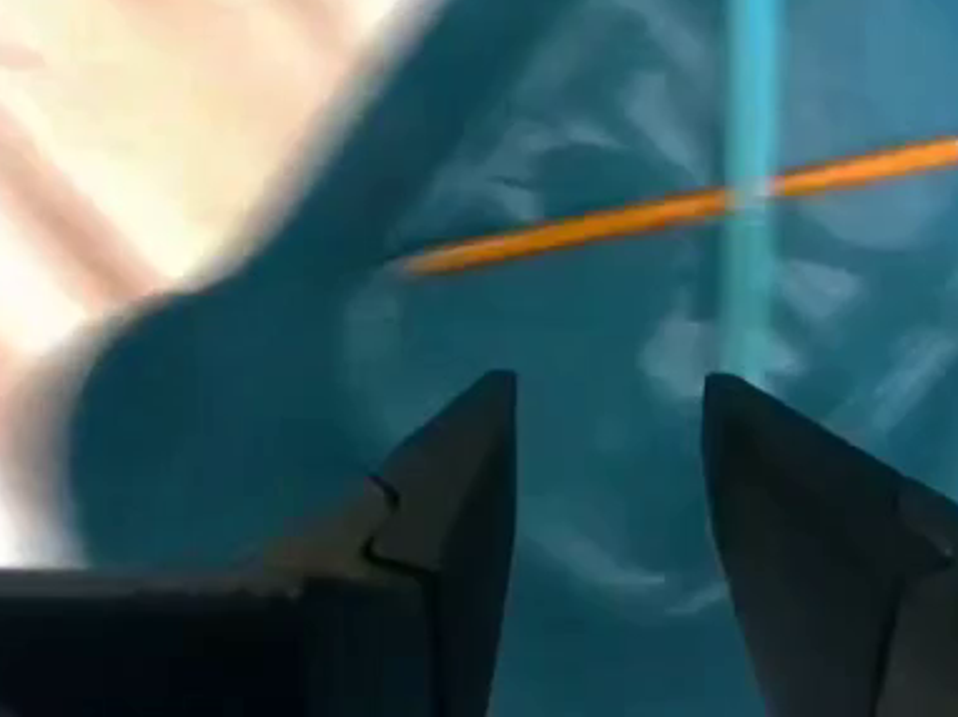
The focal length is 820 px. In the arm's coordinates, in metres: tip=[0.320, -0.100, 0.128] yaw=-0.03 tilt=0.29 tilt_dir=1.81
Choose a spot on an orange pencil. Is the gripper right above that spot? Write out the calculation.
Orange pencil: pixel (708, 204)
Where the gripper would land: (620, 304)
Gap right in the picture ≈ 0.026 m
Gap up in the picture ≈ 0.030 m
Picture right, in the arm's axes = (cos(yaw), sin(yaw)) = (cos(-0.03), sin(-0.03)) = (1.000, -0.030)
Picture up, in the arm's axes = (-sin(yaw), cos(yaw)) = (0.030, 1.000)
Move = gap right * picture right + gap up * picture up = 0.026 * (1.000, -0.030) + 0.030 * (0.030, 1.000) = (0.027, 0.029) m
Target = tip + move = (0.320, -0.100) + (0.027, 0.029) = (0.347, -0.071) m
Distance to move = sqrt(0.027^2 + 0.029^2) = 0.040 m
Lined up (within 0.02 m)? 0.040 >= 0.02, so no
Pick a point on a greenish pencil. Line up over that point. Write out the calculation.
Greenish pencil: pixel (753, 116)
Where the gripper would land: (620, 304)
Gap right in the picture ≈ 0.039 m
Gap up in the picture ≈ 0.056 m
Picture right, in the arm's axes = (cos(yaw), sin(yaw)) = (cos(-0.03), sin(-0.03)) = (1.000, -0.030)
Picture up, in the arm's axes = (-sin(yaw), cos(yaw)) = (0.030, 1.000)
Move = gap right * picture right + gap up * picture up = 0.039 * (1.000, -0.030) + 0.056 * (0.030, 1.000) = (0.041, 0.055) m
Target = tip + move = (0.320, -0.100) + (0.041, 0.055) = (0.361, -0.045) m
Distance to move = sqrt(0.041^2 + 0.055^2) = 0.069 m
Lined up already (within 0.02 m)? 0.069 >= 0.02, so no
